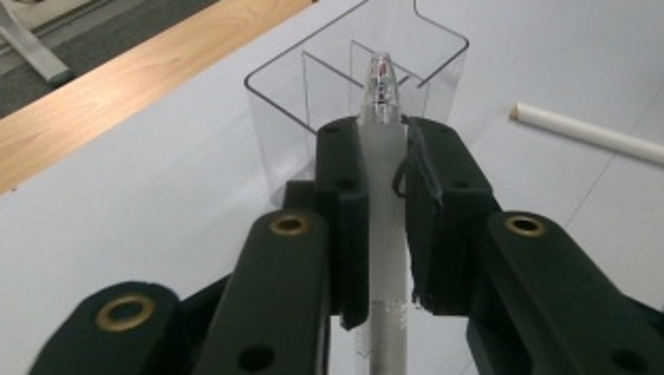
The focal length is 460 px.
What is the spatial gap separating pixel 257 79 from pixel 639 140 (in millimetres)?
278

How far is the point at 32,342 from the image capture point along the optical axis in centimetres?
25.7

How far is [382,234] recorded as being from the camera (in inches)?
3.90

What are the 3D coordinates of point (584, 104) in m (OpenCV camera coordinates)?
(0.204, -0.067, 0.364)

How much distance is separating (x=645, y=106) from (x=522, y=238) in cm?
37.1

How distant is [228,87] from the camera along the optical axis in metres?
0.380

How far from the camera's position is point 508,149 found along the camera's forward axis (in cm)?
33.6

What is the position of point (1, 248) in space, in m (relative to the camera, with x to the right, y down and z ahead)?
(-0.207, 0.039, 0.293)

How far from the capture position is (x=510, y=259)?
0.069 metres

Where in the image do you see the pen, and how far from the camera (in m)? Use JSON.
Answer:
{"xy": [382, 147], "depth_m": 0.099}

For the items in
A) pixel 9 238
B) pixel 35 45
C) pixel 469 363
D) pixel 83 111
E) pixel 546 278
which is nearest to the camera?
pixel 546 278

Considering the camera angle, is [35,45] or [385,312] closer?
[385,312]

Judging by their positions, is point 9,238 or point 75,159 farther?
point 75,159

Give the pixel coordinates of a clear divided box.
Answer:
(325, 75)

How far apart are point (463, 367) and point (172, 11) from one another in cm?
159.0

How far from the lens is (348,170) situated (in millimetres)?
89

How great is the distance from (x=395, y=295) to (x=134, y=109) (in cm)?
35.7

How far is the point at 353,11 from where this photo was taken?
0.888ft

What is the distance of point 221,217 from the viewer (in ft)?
1.001
